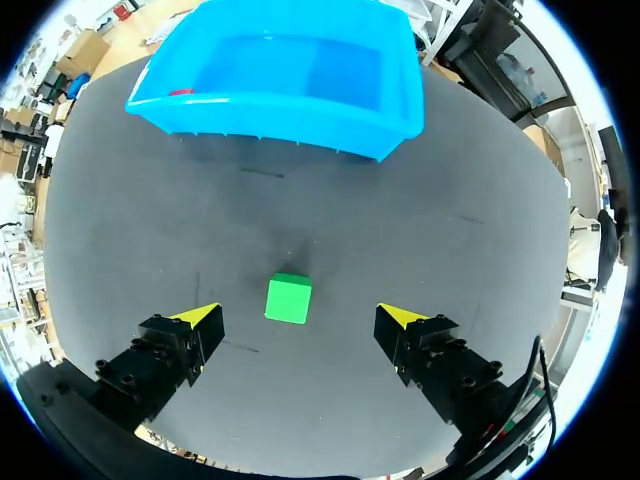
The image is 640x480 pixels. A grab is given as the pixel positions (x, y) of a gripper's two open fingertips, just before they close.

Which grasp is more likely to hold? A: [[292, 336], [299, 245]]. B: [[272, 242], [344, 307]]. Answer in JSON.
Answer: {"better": "A", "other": "slips"}

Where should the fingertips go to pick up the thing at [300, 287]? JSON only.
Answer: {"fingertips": [[258, 287], [322, 298]]}

